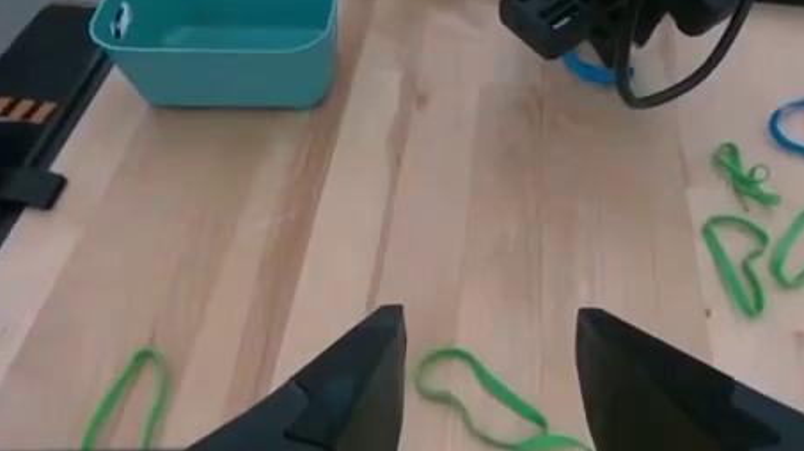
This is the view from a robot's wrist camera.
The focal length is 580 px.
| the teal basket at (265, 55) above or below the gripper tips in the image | above |
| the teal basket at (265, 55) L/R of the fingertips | left |
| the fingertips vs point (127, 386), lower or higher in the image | higher |
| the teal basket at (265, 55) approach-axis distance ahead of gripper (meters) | 0.274 |
